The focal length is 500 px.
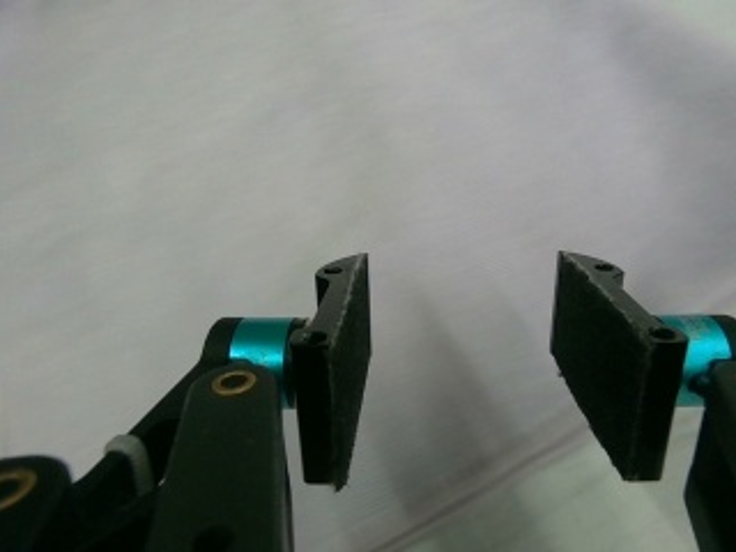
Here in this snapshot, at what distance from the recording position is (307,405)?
0.249ft

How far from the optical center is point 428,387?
0.544ft

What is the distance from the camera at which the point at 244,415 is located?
6.4 centimetres

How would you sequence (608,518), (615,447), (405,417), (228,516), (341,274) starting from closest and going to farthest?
(228,516) < (615,447) < (341,274) < (608,518) < (405,417)

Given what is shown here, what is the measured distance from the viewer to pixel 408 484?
0.152 m

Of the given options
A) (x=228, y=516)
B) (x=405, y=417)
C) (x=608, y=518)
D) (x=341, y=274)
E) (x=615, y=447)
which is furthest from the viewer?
(x=405, y=417)

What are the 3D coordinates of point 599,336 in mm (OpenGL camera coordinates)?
(40, -11, -83)

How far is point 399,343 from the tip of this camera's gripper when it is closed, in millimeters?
67

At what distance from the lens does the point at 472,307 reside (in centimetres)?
17.6

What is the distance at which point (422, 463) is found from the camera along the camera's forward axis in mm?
154

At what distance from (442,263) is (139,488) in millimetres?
137

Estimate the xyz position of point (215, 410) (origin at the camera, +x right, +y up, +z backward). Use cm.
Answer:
(-1.9, -1.7, -6.5)

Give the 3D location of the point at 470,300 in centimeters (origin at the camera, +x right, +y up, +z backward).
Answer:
(3.7, -0.9, -17.7)

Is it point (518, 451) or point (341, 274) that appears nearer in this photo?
point (341, 274)

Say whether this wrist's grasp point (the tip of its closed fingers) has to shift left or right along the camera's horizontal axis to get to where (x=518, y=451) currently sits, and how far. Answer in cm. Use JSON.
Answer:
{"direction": "right", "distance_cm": 2.8}

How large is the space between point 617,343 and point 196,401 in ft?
0.207

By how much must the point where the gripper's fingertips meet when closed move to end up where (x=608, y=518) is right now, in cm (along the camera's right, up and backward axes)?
(4.9, -6.0, -2.2)

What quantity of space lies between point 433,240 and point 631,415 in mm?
126

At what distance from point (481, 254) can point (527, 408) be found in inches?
2.33

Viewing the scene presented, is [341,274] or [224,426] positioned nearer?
[224,426]

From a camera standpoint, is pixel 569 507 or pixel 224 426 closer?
pixel 224 426

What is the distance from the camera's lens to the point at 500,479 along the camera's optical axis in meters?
0.147

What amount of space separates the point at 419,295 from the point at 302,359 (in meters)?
0.112

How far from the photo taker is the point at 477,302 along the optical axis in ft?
0.577

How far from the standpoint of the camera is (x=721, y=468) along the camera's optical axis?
0.064 metres

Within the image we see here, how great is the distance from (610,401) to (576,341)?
0.016 m

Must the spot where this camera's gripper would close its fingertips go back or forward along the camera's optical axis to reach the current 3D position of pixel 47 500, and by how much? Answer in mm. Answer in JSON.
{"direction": "back", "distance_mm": 57}
